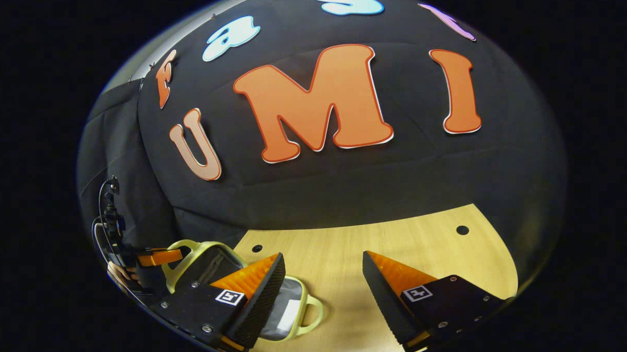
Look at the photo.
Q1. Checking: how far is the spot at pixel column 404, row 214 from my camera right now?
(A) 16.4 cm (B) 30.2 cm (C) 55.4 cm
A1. C

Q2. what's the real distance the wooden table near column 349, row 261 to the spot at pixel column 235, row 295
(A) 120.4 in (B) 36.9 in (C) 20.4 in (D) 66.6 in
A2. C

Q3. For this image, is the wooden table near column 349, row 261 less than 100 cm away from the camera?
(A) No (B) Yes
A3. B

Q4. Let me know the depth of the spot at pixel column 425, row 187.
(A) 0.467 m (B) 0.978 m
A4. A

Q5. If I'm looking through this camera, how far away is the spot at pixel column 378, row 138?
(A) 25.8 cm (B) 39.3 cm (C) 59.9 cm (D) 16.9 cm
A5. B

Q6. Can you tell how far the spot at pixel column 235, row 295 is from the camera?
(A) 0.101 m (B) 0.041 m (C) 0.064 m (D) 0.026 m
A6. C

